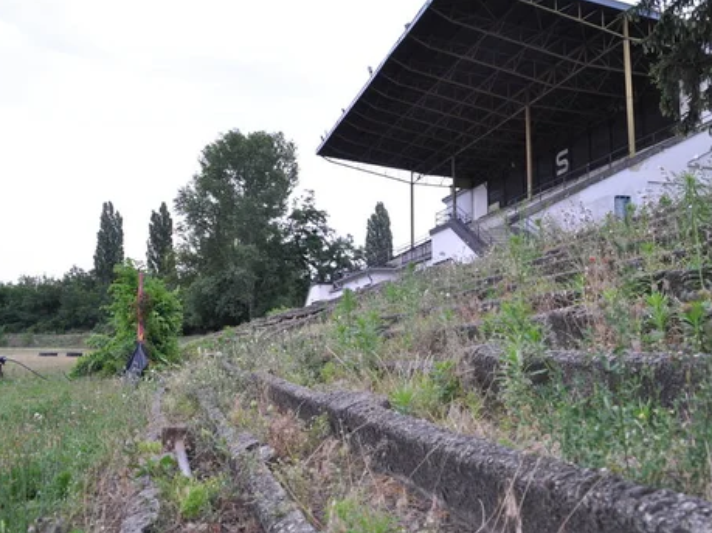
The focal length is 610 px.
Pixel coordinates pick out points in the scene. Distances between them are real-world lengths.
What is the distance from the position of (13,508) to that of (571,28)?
72.3 ft

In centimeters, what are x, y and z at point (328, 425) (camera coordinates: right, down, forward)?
(-15, 84, 321)

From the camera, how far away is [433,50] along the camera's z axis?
73.0 ft

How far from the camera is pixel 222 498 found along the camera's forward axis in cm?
288

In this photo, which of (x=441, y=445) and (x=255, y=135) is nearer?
(x=441, y=445)

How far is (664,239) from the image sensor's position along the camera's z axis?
467 centimetres

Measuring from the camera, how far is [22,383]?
10.9m

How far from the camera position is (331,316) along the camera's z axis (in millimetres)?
9087

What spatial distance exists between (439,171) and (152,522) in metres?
35.2

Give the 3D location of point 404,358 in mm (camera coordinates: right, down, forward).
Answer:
(334, 639, 4187)

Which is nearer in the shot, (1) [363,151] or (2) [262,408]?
(2) [262,408]

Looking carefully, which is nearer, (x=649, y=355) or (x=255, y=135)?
(x=649, y=355)

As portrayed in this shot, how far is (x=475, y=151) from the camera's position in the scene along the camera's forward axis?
33.6 m

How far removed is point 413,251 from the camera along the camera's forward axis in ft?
101

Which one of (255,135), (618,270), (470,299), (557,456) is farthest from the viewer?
(255,135)

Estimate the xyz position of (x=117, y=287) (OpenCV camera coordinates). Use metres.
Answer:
(-5.24, 0.46, 13.42)

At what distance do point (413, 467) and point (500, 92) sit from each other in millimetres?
26040

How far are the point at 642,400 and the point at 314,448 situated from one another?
1.64m

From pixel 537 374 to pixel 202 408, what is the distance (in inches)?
141

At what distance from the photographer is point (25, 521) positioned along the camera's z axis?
10.3 feet

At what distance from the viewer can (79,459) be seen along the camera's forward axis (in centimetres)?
400

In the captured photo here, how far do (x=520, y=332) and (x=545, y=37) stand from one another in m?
21.3

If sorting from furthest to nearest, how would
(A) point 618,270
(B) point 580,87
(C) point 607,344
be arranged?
(B) point 580,87
(A) point 618,270
(C) point 607,344
